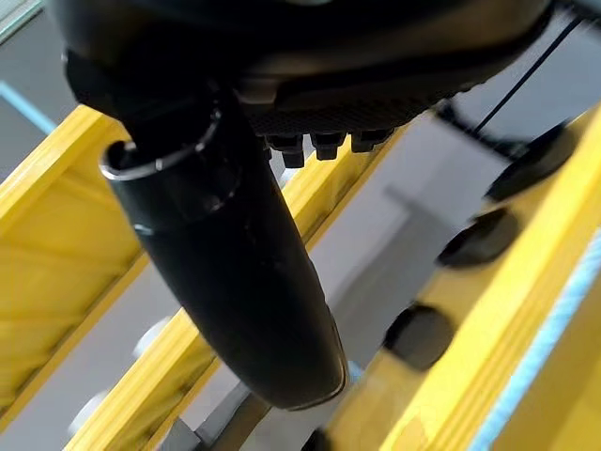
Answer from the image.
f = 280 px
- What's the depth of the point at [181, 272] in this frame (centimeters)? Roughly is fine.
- 6 cm
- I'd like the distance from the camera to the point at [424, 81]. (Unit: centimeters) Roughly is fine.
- 6 cm
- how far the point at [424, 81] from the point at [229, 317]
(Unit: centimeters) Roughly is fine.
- 7 cm
